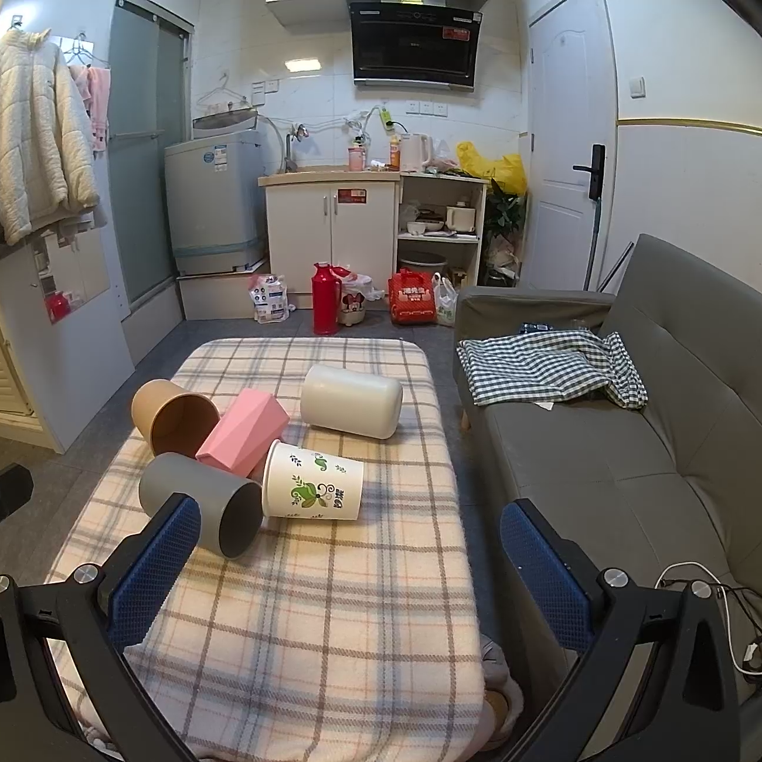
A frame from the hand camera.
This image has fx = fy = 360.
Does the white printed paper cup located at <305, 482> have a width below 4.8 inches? yes
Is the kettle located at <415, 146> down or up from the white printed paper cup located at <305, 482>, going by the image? up
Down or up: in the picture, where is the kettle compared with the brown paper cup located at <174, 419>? up
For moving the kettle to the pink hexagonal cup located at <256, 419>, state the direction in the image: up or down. down
